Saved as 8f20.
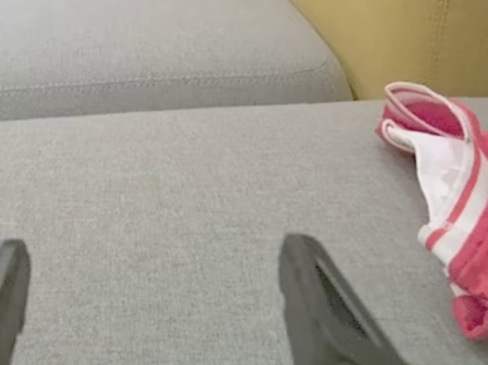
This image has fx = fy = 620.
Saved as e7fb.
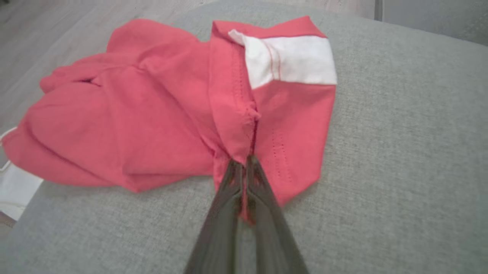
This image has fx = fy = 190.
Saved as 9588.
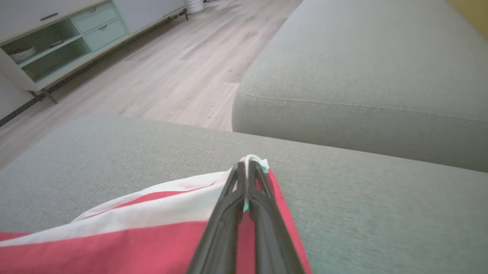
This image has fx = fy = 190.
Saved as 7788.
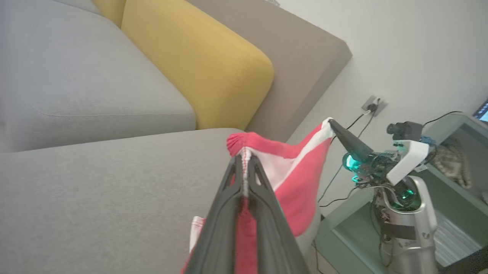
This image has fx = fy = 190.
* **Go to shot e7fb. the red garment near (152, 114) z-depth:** 10.8 cm
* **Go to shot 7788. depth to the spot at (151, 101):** 68.7 cm
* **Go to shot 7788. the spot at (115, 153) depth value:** 41.8 cm
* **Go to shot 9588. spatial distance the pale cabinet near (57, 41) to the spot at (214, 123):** 164.9 cm
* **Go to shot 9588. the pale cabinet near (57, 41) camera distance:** 142.5 cm
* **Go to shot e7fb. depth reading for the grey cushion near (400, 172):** 9.7 cm
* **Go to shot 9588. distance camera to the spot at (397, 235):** 14.7 cm
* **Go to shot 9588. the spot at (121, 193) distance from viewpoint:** 22.7 cm
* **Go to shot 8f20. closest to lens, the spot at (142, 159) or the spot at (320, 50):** the spot at (142, 159)
